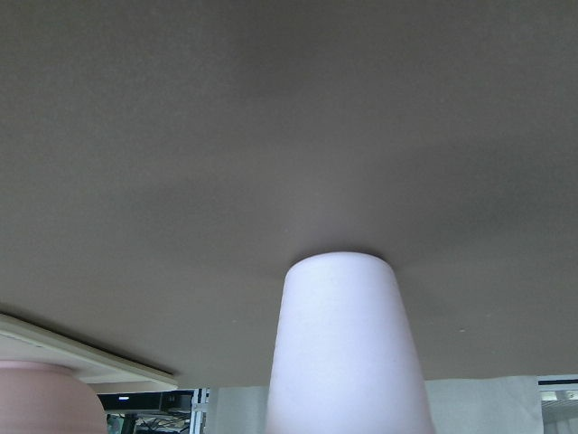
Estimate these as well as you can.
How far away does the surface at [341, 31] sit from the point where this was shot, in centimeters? 10.1 cm
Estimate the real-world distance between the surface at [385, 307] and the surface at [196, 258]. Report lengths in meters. 0.095 m
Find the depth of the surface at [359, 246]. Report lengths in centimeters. 20.4 cm
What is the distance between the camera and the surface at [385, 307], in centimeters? 18.9 cm
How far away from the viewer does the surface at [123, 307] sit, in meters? 0.279 m
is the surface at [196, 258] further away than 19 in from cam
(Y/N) N
